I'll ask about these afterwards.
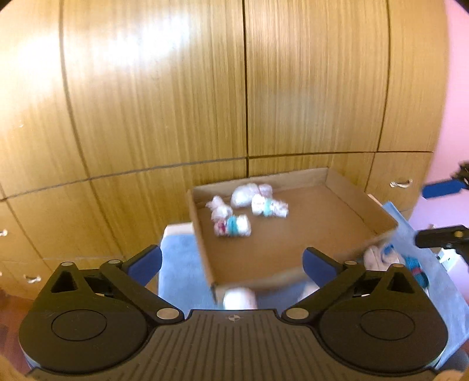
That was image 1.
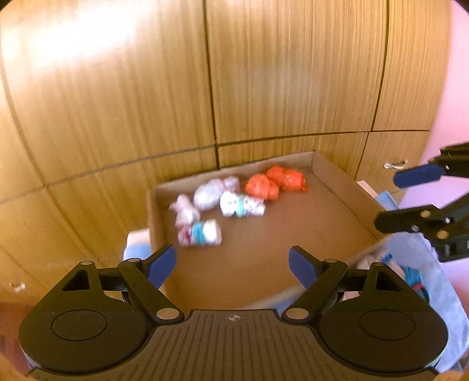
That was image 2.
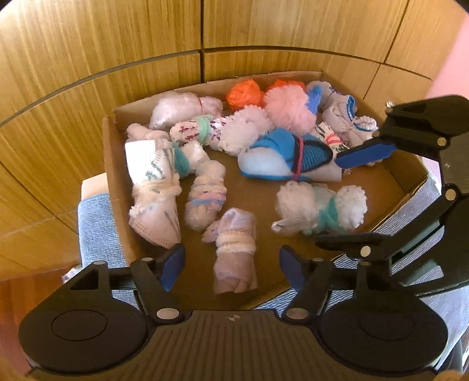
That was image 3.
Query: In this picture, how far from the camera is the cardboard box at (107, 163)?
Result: 155 millimeters
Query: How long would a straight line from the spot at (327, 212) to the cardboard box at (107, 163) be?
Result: 180 millimeters
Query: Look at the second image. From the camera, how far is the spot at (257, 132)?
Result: 344 millimeters
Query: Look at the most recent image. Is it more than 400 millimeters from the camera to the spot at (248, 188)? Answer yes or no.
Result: no
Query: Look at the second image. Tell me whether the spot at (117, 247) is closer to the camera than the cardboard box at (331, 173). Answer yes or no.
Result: no
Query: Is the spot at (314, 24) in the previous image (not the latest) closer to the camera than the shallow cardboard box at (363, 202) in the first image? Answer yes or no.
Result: yes
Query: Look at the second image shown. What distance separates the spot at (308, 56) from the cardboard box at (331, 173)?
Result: 204 millimeters
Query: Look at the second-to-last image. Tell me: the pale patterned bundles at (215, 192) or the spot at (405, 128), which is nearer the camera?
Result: the pale patterned bundles at (215, 192)
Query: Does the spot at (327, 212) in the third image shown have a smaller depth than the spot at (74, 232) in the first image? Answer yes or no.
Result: yes
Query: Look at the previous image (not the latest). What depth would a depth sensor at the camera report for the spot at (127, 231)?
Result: 412 millimeters
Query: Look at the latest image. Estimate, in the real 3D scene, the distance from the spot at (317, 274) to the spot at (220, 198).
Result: 103 millimeters
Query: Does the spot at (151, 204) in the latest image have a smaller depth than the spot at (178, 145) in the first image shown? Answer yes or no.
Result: yes
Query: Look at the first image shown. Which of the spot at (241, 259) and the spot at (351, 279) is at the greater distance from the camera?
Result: the spot at (241, 259)
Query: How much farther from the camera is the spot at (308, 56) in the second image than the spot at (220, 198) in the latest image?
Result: 101 millimeters
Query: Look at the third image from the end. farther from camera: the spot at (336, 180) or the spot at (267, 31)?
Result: the spot at (336, 180)
